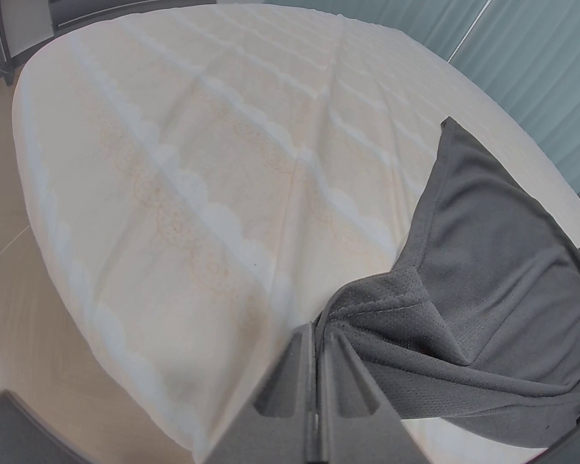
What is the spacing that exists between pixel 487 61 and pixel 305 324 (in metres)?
1.666

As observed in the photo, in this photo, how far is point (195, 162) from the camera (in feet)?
0.410

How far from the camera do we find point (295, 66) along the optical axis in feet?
0.703

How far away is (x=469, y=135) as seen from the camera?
228 mm

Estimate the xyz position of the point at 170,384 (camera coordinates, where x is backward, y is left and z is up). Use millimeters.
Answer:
(-78, 51, -63)

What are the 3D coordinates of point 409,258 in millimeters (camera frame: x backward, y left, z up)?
(-125, -73, -17)

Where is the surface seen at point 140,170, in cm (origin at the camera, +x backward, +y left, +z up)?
(-11.4, 8.7, 3.4)

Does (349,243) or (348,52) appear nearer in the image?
(349,243)

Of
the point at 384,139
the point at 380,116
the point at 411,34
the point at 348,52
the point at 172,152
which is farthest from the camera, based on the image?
the point at 411,34

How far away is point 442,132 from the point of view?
0.744 feet

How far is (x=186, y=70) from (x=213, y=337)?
21.6 cm

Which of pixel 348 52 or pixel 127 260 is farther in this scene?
pixel 348 52

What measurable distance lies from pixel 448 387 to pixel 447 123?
30.7 cm

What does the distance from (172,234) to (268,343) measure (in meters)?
0.068

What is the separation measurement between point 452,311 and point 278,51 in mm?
322

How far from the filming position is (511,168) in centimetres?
28.1

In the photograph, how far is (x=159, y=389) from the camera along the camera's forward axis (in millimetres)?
76

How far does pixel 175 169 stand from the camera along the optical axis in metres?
0.120

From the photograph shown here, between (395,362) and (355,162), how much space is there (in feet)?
0.446

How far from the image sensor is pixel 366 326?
0.334 feet

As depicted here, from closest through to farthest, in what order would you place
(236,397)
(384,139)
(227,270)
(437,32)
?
1. (236,397)
2. (227,270)
3. (384,139)
4. (437,32)

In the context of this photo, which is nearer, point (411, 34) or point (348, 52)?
point (348, 52)

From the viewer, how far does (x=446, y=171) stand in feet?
0.603
